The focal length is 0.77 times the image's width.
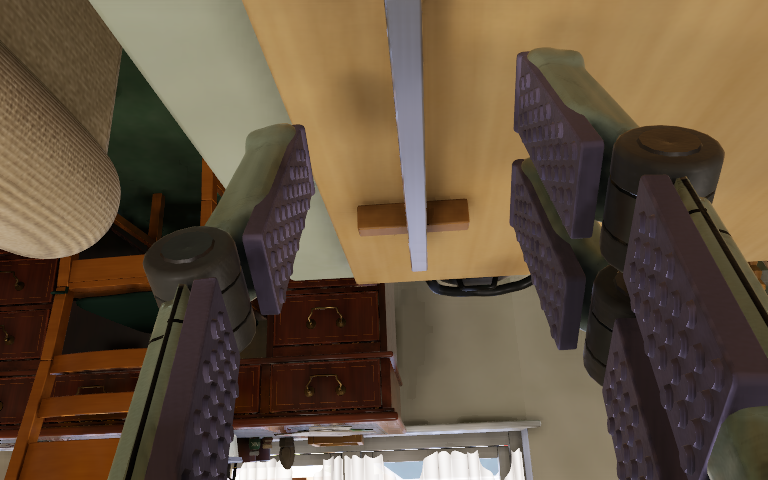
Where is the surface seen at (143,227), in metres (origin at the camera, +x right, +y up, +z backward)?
(-0.901, 0.047, -2.246)

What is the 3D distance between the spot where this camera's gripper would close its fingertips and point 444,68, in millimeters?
67

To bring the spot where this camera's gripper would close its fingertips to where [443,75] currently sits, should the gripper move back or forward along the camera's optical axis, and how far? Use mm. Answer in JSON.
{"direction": "forward", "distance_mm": 55}

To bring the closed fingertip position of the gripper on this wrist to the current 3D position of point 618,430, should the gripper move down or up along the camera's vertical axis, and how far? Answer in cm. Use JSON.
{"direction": "down", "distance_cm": 4.1}

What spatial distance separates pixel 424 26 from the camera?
0.538 ft

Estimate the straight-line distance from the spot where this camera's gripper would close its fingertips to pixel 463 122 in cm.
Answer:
8.8

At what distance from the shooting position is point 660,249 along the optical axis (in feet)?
0.24

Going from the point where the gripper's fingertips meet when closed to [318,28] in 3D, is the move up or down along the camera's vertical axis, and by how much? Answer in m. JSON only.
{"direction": "up", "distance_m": 0.046}

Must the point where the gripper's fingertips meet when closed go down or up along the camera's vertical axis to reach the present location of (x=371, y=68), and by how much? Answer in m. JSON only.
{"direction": "up", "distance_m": 0.040}

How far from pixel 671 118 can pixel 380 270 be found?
0.630 ft

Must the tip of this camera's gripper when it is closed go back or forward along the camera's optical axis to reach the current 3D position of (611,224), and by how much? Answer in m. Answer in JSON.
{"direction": "back", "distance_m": 0.037}

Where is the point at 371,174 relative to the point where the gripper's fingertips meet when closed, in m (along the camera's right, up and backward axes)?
(-0.011, 0.015, -0.115)

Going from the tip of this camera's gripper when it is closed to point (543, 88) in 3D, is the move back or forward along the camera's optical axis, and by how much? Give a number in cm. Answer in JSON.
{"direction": "back", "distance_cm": 1.8}

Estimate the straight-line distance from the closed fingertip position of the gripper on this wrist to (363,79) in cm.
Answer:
6.8

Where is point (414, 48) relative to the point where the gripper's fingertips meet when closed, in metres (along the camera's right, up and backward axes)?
(0.001, 0.033, -0.009)

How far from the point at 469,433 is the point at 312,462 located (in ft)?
2.02

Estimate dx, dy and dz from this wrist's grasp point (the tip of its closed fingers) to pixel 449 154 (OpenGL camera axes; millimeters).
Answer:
(19, 21, -101)

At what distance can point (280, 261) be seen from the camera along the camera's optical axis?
11.2cm

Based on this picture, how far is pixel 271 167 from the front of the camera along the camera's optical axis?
0.12 metres

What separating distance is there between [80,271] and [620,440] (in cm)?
157.5
